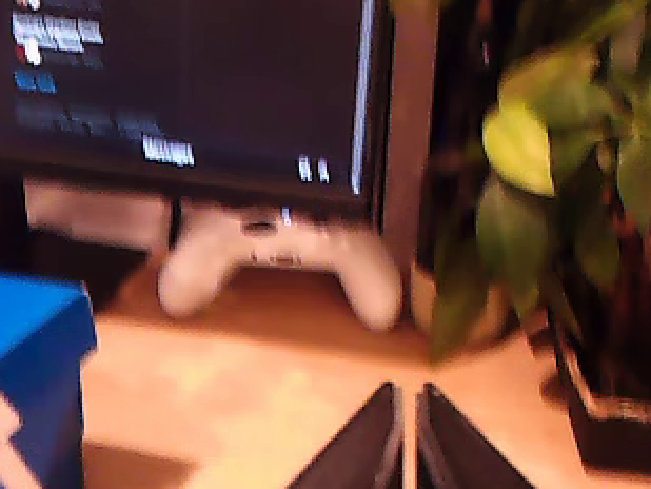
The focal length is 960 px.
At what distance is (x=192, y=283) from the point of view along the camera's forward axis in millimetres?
635

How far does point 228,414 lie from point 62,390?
5.43 inches

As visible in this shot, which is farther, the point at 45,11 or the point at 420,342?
the point at 420,342

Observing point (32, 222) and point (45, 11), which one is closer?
point (45, 11)

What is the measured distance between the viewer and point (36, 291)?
16.37 inches

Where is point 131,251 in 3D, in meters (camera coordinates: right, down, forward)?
(-0.140, 0.005, 0.707)

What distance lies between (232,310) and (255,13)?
0.759 ft

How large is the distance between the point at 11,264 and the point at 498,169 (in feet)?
1.219

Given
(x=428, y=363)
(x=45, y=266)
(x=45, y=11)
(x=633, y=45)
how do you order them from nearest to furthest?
(x=633, y=45) → (x=45, y=11) → (x=428, y=363) → (x=45, y=266)

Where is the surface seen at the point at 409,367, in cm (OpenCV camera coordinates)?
(5.2, 7.6, 58.9)

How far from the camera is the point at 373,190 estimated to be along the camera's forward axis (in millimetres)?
500

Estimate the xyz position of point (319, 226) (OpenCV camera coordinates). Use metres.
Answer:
(-0.004, -0.012, 0.651)

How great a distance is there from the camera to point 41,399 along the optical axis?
1.320 ft

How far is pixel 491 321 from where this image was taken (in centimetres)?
61.4

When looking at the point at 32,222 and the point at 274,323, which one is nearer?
the point at 274,323

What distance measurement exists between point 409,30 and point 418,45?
0.011 metres

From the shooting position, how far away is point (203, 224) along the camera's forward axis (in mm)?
661

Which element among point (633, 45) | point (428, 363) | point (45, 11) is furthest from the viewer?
point (428, 363)

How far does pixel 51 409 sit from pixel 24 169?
0.181m

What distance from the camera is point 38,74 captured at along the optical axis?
0.524m

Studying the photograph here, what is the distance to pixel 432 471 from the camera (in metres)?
0.105

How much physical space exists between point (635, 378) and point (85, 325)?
311 mm

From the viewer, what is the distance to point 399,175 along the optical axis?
63.5 cm
